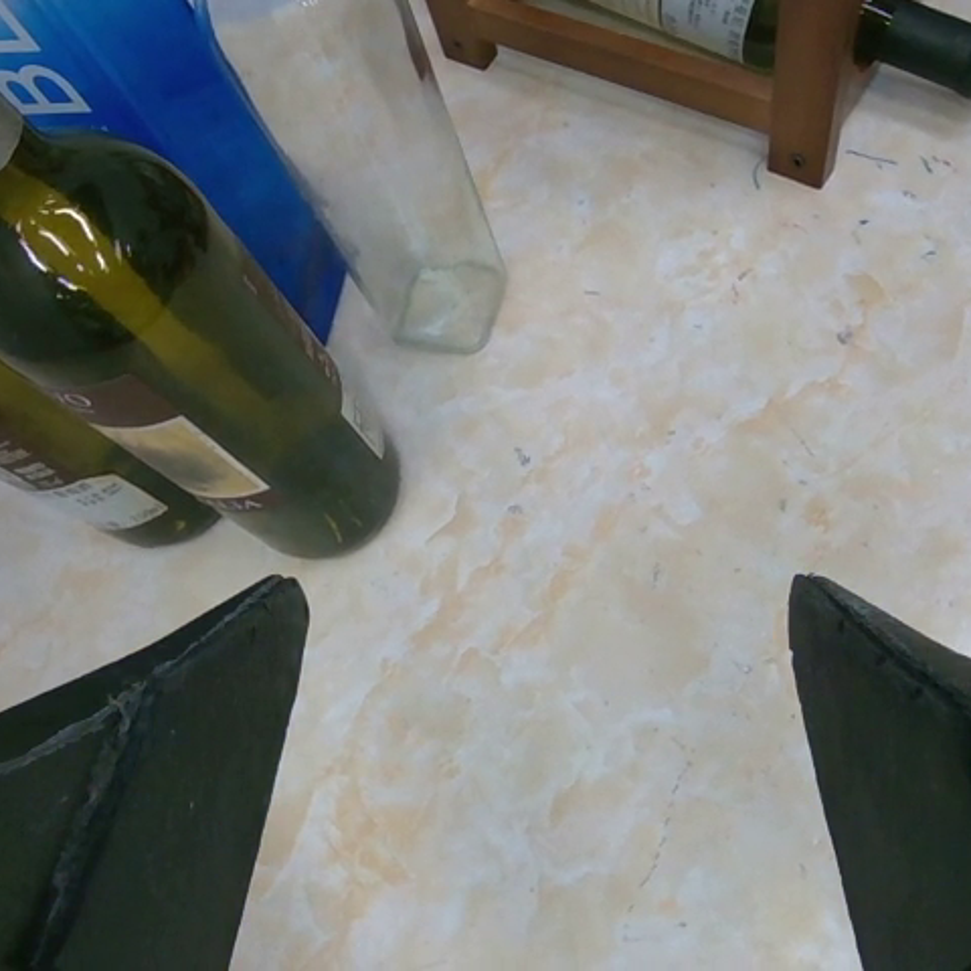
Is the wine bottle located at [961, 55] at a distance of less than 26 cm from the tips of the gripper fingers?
no
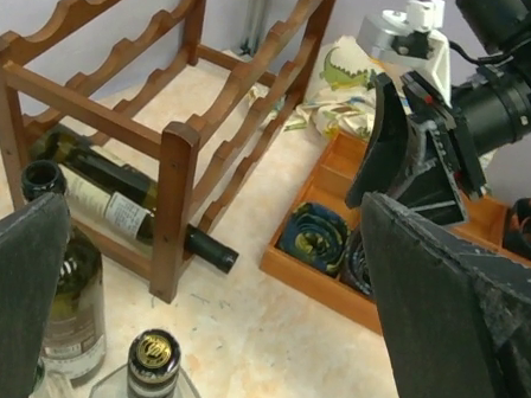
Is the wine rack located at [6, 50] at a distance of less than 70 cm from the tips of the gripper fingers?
yes
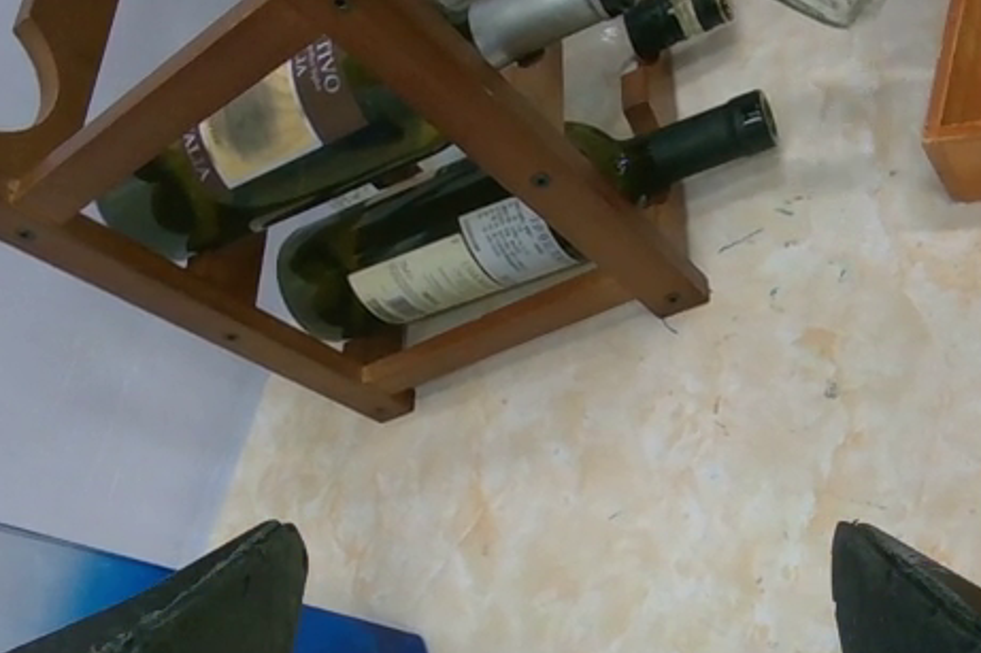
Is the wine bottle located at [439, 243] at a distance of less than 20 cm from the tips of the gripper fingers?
no
